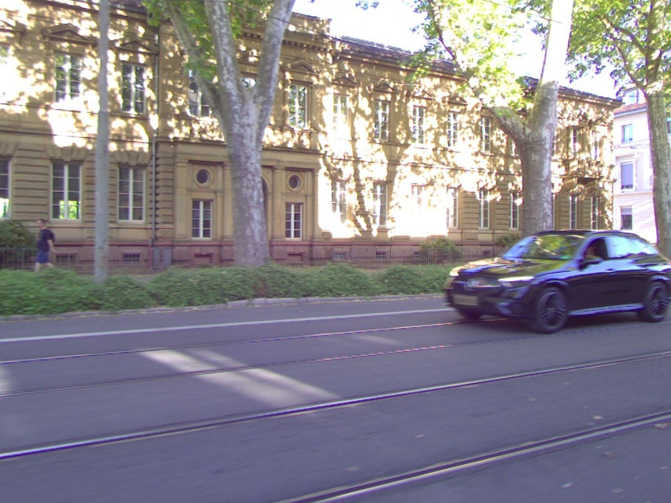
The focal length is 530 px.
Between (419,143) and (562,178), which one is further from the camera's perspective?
(562,178)

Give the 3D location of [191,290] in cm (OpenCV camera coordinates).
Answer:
(-308, 80, 1103)

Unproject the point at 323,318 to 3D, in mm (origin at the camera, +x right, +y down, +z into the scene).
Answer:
(-206, 1049, 8693)

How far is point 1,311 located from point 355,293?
289 inches

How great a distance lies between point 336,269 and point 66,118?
13.5 m

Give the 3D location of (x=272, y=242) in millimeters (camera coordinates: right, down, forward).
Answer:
(-2827, -398, 23485)

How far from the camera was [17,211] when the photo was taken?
17.2 m

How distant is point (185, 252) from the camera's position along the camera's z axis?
2157 centimetres

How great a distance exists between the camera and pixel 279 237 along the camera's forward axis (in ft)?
77.7

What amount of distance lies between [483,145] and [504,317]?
2435 cm

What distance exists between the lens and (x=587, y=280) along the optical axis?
928 cm

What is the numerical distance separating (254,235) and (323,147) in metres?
13.1

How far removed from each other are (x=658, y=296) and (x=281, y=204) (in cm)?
1639

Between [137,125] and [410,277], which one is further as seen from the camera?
[137,125]

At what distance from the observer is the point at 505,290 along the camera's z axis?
364 inches

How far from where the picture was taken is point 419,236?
2724 centimetres

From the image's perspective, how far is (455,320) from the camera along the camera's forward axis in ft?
28.7

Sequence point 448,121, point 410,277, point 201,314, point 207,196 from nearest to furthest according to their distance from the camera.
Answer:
point 201,314, point 410,277, point 207,196, point 448,121

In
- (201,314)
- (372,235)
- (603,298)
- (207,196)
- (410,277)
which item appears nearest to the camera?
(201,314)

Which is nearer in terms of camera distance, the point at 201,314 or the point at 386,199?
the point at 201,314

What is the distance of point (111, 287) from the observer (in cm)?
1026

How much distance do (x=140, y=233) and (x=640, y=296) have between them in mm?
17638

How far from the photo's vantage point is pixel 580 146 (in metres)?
35.2
